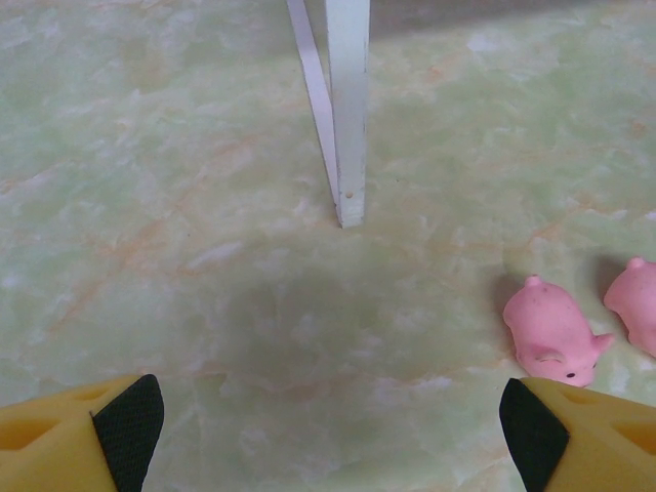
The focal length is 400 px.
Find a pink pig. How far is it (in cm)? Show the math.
Pixel: (557, 345)
Endpoints: (523, 368), (579, 309)
Apparent size = √((579 - 523)² + (368 - 309)²) = 81 px
True size ≈ 3.4 cm
Distance from the camera = focal length · true size / apparent size = 400 · 3.4 / 81 = 16.8 cm
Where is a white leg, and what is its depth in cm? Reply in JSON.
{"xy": [346, 15], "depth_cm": 10.5}
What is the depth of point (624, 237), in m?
0.206
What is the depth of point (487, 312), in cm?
19.3
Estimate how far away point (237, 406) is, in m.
0.181
